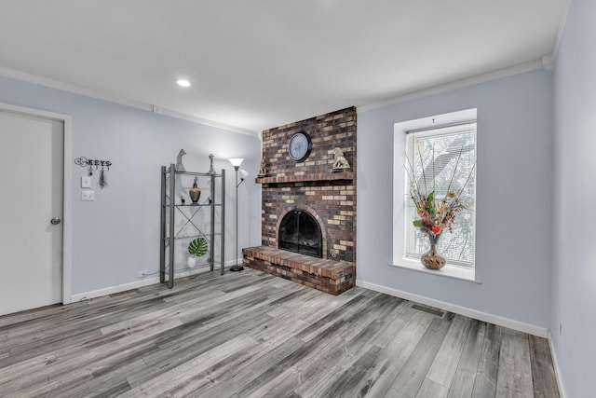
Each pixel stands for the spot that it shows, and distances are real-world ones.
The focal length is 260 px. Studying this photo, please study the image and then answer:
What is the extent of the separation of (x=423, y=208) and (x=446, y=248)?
0.58m

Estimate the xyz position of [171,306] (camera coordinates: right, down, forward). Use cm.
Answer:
(-135, 115, 284)

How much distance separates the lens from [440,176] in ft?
10.3

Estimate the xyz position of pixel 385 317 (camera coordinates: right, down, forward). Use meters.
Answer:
(0.86, 1.17, 2.61)

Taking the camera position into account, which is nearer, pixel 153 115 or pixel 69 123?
pixel 69 123

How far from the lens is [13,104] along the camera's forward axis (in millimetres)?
2549

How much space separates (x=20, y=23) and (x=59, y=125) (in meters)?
1.29

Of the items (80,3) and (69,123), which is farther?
(69,123)

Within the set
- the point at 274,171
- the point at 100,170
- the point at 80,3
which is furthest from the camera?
the point at 274,171

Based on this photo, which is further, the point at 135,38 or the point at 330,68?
the point at 330,68

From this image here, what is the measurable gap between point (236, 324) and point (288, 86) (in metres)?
2.44

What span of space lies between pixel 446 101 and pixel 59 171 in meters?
4.21

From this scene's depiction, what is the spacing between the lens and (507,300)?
2406 millimetres

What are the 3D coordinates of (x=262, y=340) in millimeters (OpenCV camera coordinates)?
(-296, 1170, 2184)

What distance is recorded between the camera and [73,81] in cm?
276

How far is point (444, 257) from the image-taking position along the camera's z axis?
3084 millimetres

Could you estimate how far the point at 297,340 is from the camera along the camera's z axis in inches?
86.3

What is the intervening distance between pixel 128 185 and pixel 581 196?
13.3 ft

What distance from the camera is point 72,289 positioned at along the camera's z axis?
2.89 metres

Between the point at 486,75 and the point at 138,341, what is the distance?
3.88m

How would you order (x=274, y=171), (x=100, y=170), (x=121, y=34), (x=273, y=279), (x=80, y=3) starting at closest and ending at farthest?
(x=80, y=3) → (x=121, y=34) → (x=100, y=170) → (x=273, y=279) → (x=274, y=171)

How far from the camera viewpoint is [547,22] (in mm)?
1783

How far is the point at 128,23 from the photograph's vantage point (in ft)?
5.98
